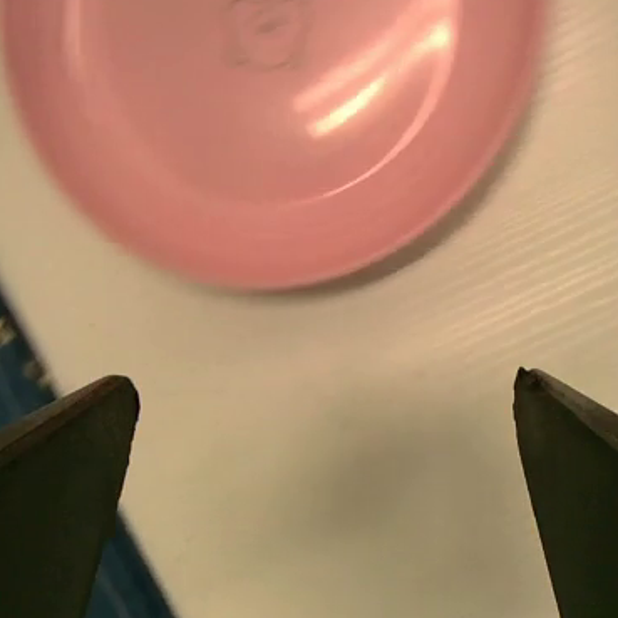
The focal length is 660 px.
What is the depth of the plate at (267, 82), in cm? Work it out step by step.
Real size ≈ 19.5 cm
Edge pixels: (12, 91), (531, 91)
Size in pixels = 531 - 12 = 519 px
Distance from the camera = focal length * real size / size in pixels = 660 * 19.5 / 519 = 24.8 cm
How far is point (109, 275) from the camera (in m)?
0.275
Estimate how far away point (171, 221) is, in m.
0.260
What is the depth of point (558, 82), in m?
0.229
